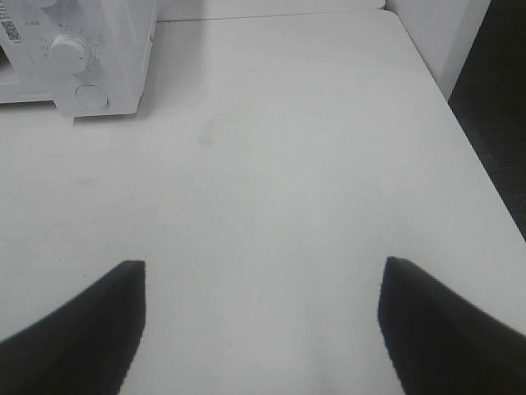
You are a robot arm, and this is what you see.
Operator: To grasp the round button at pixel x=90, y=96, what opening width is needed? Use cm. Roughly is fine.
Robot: 4 centimetres.
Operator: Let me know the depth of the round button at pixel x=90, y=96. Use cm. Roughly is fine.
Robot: 48 centimetres.
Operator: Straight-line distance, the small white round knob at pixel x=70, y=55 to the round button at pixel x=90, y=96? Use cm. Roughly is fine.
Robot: 7 centimetres.
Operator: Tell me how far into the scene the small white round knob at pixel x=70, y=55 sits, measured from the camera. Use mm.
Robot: 425 millimetres.
